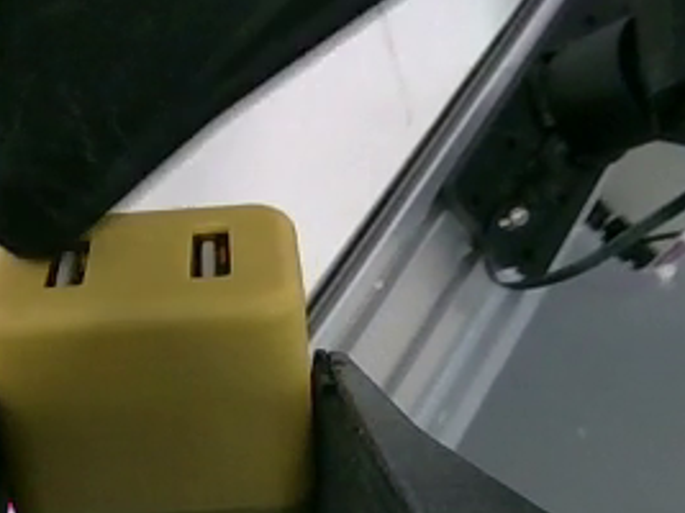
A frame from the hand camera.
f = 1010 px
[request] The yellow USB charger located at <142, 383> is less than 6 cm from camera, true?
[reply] no
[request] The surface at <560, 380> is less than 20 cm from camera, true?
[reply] no
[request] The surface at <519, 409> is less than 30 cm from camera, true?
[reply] no
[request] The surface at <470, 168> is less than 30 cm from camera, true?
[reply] no
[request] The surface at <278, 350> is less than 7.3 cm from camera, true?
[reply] no
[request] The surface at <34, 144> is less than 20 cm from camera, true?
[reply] yes
